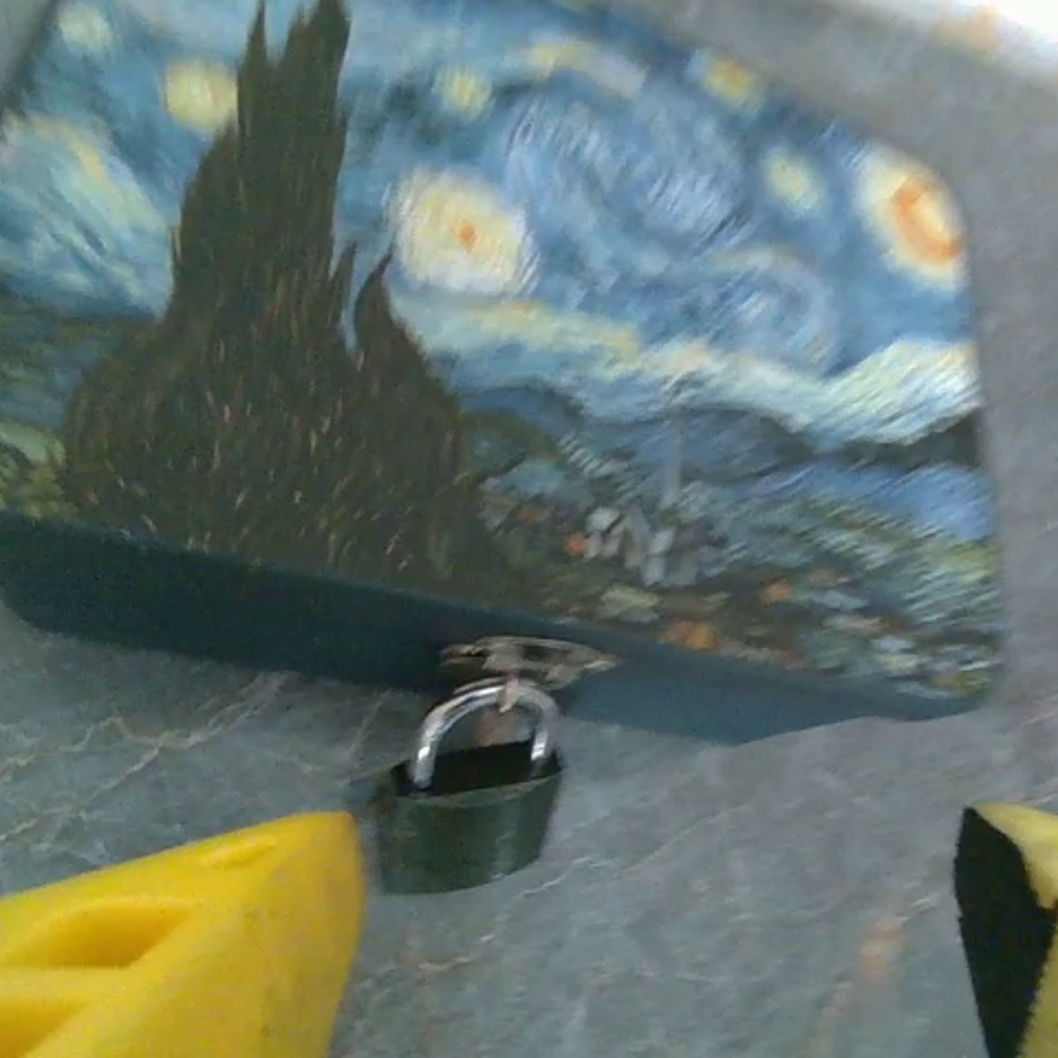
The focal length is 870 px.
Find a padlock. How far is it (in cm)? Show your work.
Location: (461, 814)
Endpoints: (380, 784), (558, 784)
Apparent size = 558 - 380 = 178 px
Physical size ≈ 3.2 cm
Distance = focal length · physical size / apparent size = 870 · 3.2 / 178 = 15.6 cm
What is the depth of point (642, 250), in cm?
15.2
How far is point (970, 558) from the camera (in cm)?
16.6
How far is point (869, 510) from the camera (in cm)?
15.7
